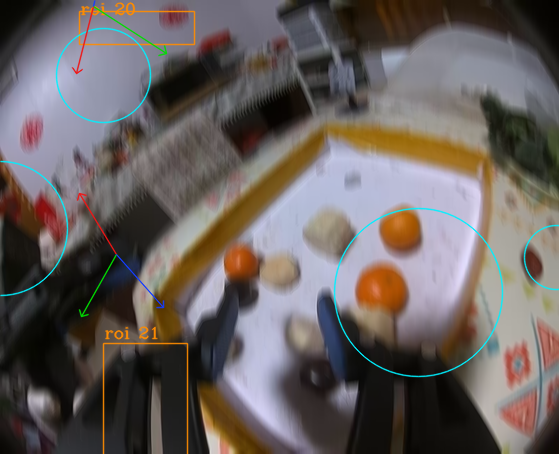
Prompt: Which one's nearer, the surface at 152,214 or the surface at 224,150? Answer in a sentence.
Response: Comparing the surface at 152,214 with the surface at 224,150, the nearer to the camera is the surface at 224,150.

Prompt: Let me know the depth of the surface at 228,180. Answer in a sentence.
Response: The picture puts the surface at 228,180 at a depth of 38.1 centimeters.

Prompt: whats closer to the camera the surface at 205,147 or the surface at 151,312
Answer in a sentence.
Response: Between the surface at 151,312 and the surface at 205,147, the nearer to the camera turns out to be the surface at 151,312.

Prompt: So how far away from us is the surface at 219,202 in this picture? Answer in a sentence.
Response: The surface at 219,202 sits 34.2 centimeters from the camera.

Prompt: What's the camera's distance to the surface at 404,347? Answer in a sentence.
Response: The camera depth at the surface at 404,347 is 11.1 centimeters.

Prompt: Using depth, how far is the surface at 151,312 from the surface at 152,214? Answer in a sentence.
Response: The Euclidean distance from the surface at 151,312 to the surface at 152,214 measures 147.4 centimeters.

